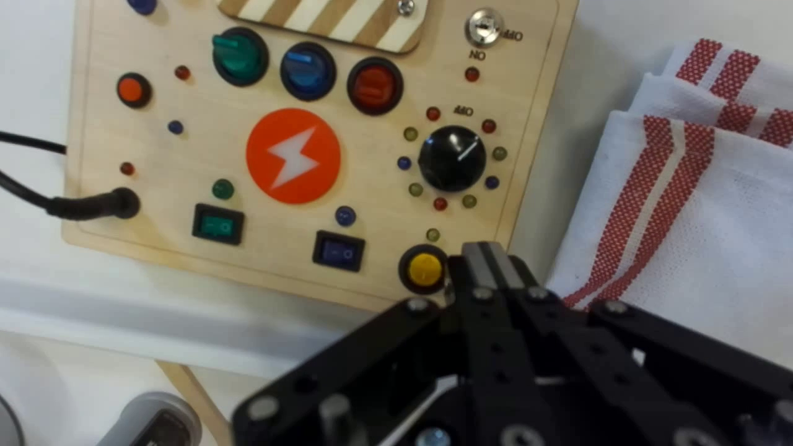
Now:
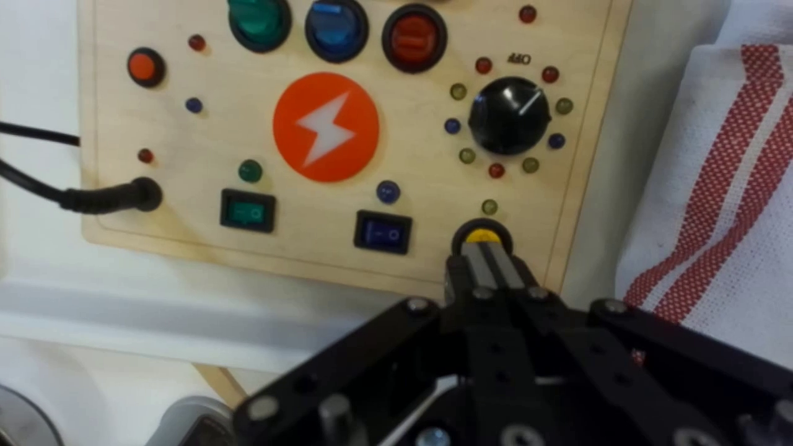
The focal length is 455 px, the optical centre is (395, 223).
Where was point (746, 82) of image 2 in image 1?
[646, 146]
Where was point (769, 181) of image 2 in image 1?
[661, 229]
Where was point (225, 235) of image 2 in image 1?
[195, 244]
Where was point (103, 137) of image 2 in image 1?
[88, 149]
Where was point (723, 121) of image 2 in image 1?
[628, 176]
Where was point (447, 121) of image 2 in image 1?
[400, 159]
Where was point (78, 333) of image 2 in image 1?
[49, 327]
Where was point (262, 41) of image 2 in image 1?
[242, 76]
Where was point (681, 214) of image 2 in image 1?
[593, 252]
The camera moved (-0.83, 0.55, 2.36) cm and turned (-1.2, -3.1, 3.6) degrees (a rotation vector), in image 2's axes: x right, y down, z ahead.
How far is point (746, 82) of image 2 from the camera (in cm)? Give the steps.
In image 1: (646, 146)
Lens distortion: small
Corrected for the turn = (646, 146) rotated by (1.2, 3.1, -3.6) degrees = (674, 117)
Parallax in x = 674 - 746 = -72 px
Pixels from centre = 674 - 395 = 279 px
Depth = (focal length · move right - pixels from centre · move ahead) / parallax = (455 · (-0.83) - 279 · 2.36) / (-72) = (-377.65 - 658.44) / (-72) = -1036.09 / (-72) = 14.4 cm
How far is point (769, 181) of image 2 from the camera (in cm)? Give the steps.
In image 1: (661, 229)
Lens distortion: small
Corrected for the turn = (661, 229) rotated by (1.2, 3.1, -3.6) degrees = (695, 201)
Parallax in x = 695 - 769 = -74 px
Pixels from centre = 695 - 395 = 300 px
Depth = (focal length · move right - pixels from centre · move ahead) / parallax = (455 · (-0.83) - 300 · 2.36) / (-74) = (-377.65 - 708) / (-74) = -1085.65 / (-74) = 14.7 cm
